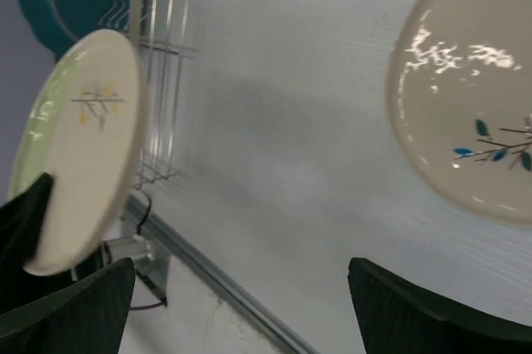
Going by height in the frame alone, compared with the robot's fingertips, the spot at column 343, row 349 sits lower.
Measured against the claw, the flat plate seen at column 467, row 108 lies right.
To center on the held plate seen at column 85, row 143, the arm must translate left.
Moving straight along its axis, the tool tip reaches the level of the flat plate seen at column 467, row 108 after 6.3 in.
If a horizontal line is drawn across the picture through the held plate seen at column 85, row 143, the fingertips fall below it.
